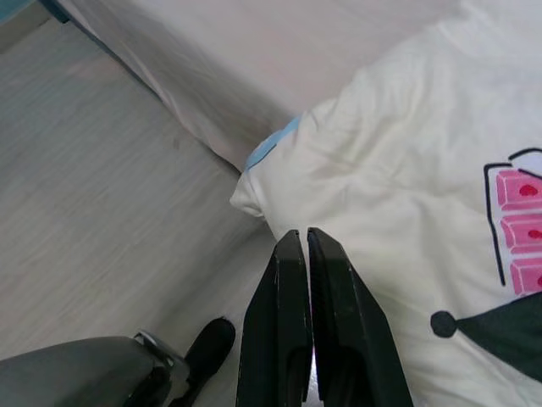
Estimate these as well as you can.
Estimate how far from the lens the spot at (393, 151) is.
23.0 centimetres
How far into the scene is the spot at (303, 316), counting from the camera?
7.1 centimetres
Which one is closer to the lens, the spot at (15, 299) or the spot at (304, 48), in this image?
the spot at (304, 48)
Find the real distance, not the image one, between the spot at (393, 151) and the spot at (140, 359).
29.4 centimetres
